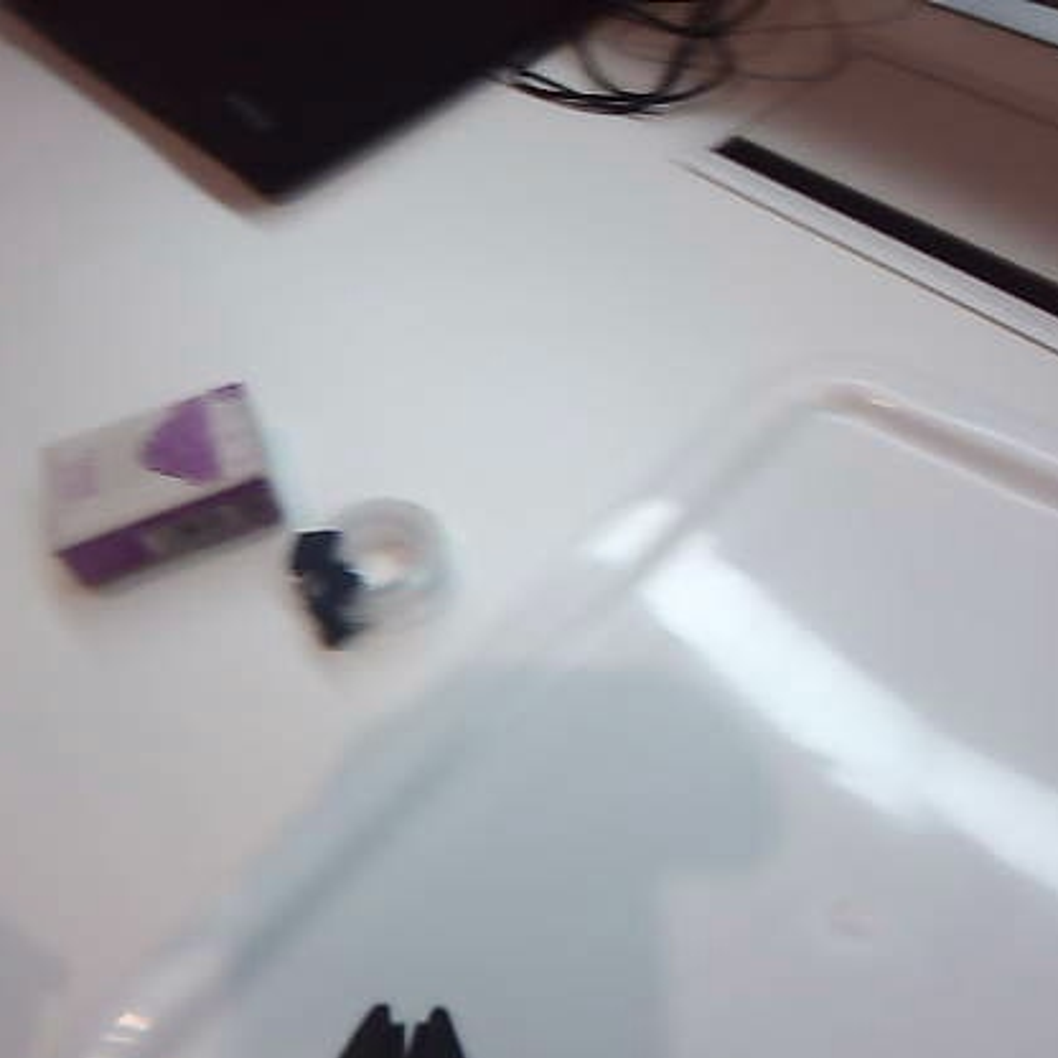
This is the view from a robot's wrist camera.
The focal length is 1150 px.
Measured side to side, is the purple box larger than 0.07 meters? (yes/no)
No
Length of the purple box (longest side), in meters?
0.075 meters
